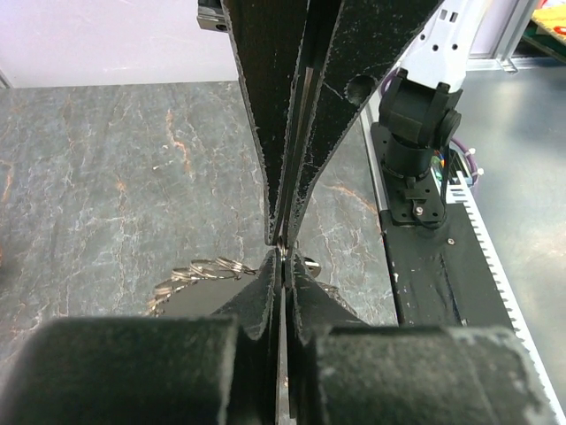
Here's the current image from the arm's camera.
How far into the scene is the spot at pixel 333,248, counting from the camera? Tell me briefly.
Close to 43.1 cm.
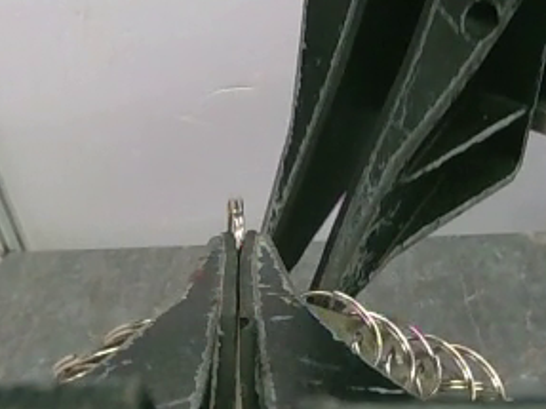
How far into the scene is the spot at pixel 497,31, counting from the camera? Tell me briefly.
Close to 16.8 cm.
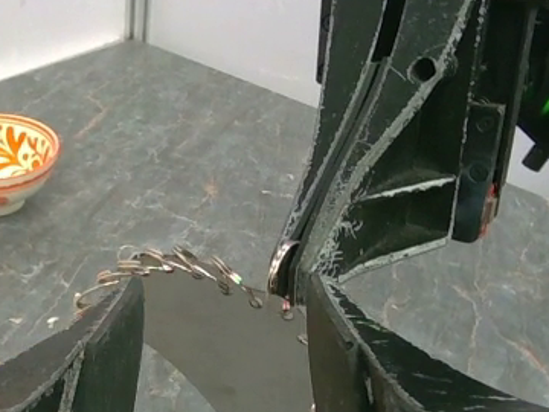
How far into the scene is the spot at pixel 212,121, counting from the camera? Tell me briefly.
Close to 73.5 cm.
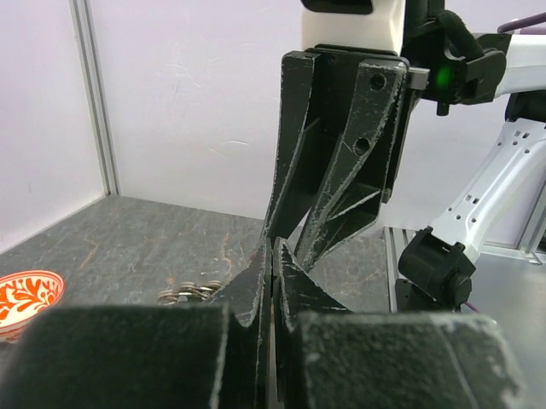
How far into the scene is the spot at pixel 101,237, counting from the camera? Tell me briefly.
Close to 68.7 cm.
